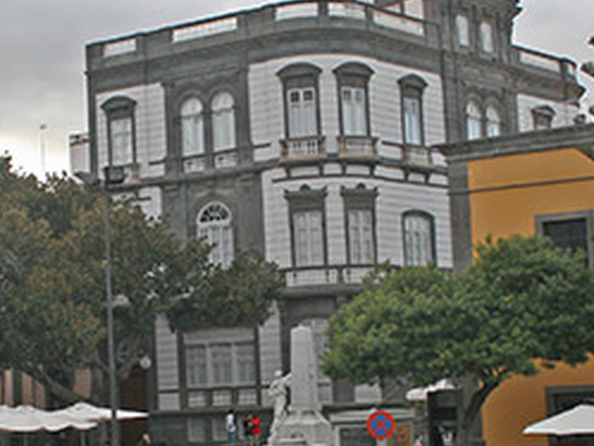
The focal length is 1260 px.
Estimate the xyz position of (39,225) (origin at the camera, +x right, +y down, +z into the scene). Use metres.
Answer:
(-8.47, 0.08, 40.96)

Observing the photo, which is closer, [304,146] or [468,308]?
[468,308]

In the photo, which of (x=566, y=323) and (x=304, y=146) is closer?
(x=566, y=323)

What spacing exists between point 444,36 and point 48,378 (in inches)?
867

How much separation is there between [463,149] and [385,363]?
743cm

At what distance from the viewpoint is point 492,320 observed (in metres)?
26.2

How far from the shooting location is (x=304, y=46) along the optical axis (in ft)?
160

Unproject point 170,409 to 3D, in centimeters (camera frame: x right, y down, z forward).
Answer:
(-495, 728, 4874)

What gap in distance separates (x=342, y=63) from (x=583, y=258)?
22.1m

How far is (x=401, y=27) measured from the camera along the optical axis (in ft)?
169

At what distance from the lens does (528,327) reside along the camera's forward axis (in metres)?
26.2

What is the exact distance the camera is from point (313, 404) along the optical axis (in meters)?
35.1

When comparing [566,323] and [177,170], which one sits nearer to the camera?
[566,323]

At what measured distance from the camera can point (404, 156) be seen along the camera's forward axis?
5042 cm

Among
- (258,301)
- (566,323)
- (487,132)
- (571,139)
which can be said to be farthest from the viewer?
(487,132)

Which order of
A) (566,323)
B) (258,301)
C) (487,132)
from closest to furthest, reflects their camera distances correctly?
(566,323), (258,301), (487,132)

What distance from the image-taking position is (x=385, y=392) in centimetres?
4714

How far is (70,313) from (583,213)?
16273 mm

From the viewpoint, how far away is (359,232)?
48.7 m

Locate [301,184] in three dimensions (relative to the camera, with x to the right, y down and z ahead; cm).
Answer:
(17, -145, 4828)

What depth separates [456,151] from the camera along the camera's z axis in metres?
32.3

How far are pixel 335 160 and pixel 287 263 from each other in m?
4.32

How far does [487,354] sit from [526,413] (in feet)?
19.1
